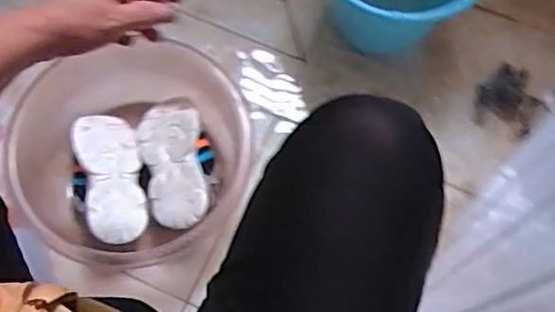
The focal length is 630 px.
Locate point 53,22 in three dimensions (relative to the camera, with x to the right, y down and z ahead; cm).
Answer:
(-17.5, -10.5, 48.7)

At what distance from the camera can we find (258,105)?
1040 mm

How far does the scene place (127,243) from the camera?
2.619 ft

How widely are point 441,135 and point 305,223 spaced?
0.569 meters

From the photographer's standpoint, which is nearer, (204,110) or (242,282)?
(242,282)

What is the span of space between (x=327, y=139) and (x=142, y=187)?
0.447m

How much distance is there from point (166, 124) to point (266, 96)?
21.5 centimetres

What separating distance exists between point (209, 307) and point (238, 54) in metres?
0.610

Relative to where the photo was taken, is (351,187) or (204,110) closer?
(351,187)

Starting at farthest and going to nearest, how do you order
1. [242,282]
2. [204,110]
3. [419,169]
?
[204,110] → [242,282] → [419,169]

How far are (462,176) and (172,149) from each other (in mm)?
402

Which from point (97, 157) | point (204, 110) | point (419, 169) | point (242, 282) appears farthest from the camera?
point (204, 110)

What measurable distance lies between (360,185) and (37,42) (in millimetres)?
265

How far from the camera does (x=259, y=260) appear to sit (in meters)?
0.462

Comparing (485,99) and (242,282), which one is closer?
(242,282)

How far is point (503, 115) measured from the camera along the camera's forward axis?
3.104 ft

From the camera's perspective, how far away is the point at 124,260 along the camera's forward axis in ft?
2.494

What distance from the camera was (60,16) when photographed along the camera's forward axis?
488mm

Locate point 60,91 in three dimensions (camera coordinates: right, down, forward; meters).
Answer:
(-0.318, -0.094, 0.910)

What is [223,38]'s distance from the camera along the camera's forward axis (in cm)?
100.1

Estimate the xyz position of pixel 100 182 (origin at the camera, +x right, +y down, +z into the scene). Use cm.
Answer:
(-23.6, 3.5, 82.7)

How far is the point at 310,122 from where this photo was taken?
1.522 feet

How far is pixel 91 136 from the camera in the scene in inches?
34.23
